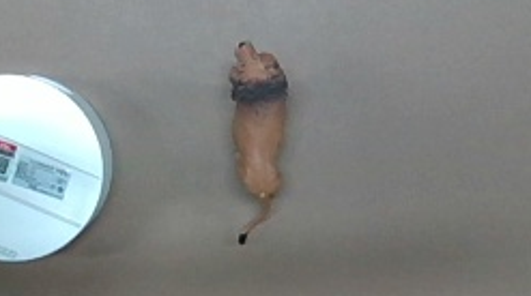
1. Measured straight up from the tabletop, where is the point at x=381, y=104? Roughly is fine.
0 mm.
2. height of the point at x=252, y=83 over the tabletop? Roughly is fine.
67 mm.
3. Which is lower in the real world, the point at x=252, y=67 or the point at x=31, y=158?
The point at x=31, y=158.
